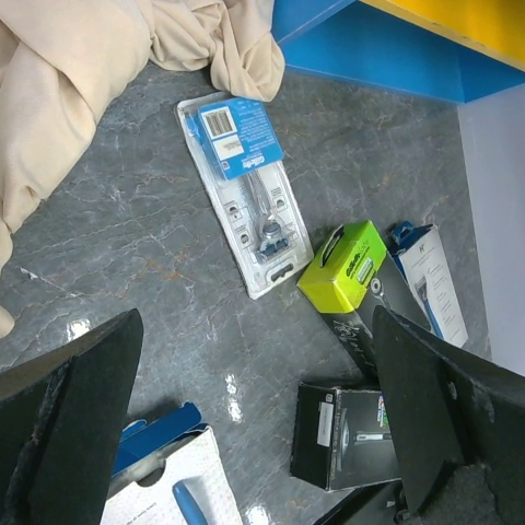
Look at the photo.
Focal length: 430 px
### how far ahead of the gripper tips is the beige cloth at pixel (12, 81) along its axis
Report lengths in centimeters. Answer in JSON.
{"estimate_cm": 18.0}

### Are my finger tips less than 20 cm off from the white label at pixel (326, 407)? Answer in JSON.
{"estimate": false}

### How far should the hand move laterally to line up with the beige cloth (centimeters)? Answer in JSON. Use signs: + is right.
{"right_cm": -15.6}

